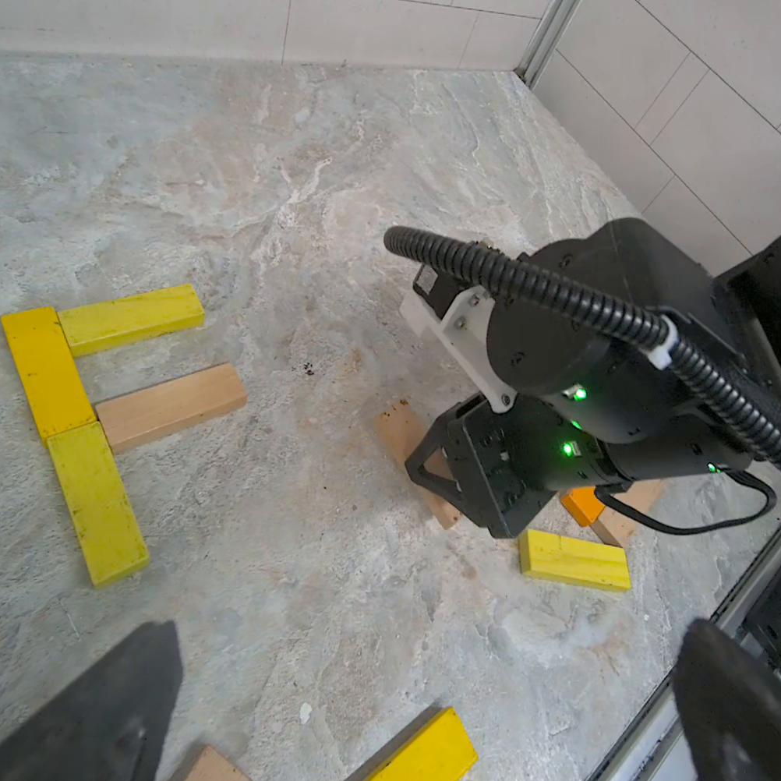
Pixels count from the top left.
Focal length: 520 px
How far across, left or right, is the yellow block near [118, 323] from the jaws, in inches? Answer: Left: 8.2 in.
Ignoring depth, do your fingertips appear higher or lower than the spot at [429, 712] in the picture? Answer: Higher.
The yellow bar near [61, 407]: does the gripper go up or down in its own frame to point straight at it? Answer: Down.
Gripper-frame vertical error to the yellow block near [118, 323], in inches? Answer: Down: 2.4 in.
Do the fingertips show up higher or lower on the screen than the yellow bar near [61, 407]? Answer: Lower.
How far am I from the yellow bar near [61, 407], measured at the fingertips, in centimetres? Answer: Roughly 30.7 cm.
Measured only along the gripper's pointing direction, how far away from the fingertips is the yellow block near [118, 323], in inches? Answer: Roughly 10.2 in.
